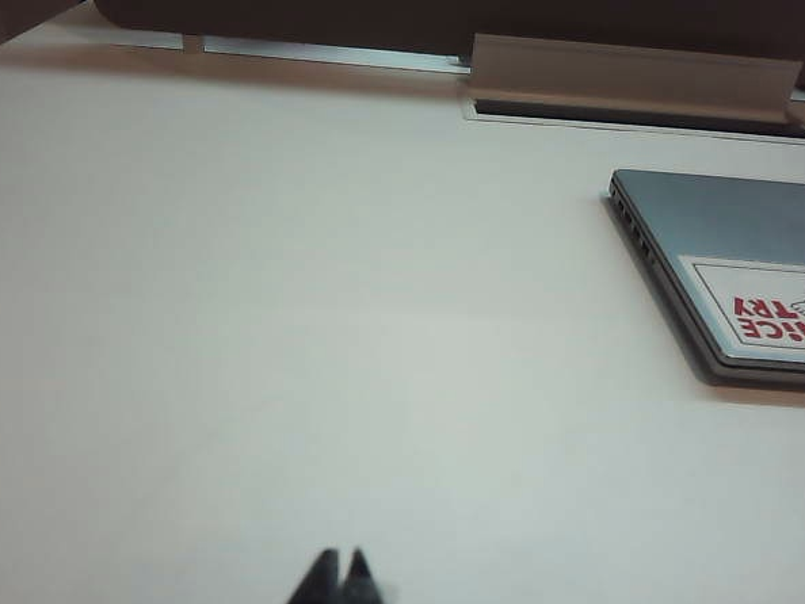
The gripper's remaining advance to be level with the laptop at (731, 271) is 28.0 cm.
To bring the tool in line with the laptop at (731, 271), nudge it right.
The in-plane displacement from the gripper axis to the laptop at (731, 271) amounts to 20.5 cm to the right and 7.3 cm down.
